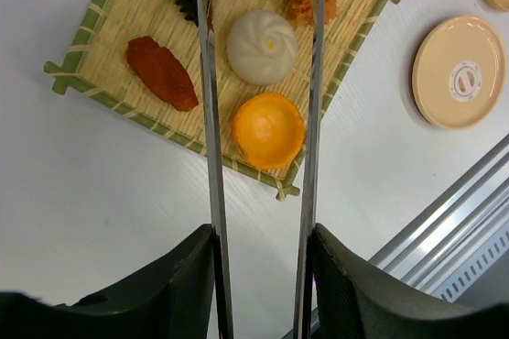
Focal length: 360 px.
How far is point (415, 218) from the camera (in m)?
0.415
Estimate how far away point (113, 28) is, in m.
0.270
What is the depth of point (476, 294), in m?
0.476
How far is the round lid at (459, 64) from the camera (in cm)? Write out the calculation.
True span ≈ 11.2 cm
Endpoints: (459, 17), (459, 127)
Apparent span = 127 - 17 = 110 px
Distance from the camera = focal length × true span / apparent span = 360 × 11.2 / 110 = 36.7 cm
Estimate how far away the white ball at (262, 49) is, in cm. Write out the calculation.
True span ≈ 5.7 cm
Endpoints: (262, 10), (262, 84)
Apparent span = 84 - 10 = 74 px
Distance from the camera = focal length × true span / apparent span = 360 × 5.7 / 74 = 27.7 cm
